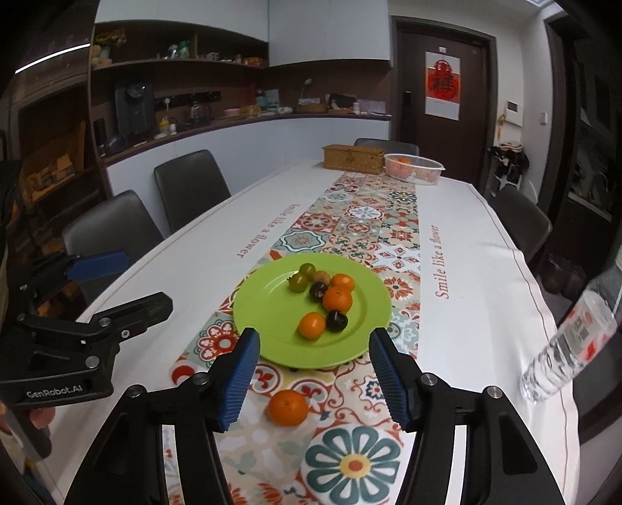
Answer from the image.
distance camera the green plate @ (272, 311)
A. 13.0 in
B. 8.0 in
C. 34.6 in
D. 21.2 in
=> A. 13.0 in
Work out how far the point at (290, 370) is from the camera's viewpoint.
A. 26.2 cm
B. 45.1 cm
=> A. 26.2 cm
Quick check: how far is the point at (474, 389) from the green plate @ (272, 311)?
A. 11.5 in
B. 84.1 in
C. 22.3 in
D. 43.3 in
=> A. 11.5 in
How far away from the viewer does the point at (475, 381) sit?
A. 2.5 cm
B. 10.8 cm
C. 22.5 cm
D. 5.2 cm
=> C. 22.5 cm
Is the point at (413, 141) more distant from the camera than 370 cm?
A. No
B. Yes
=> A. No
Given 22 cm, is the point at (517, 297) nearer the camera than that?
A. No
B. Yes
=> A. No
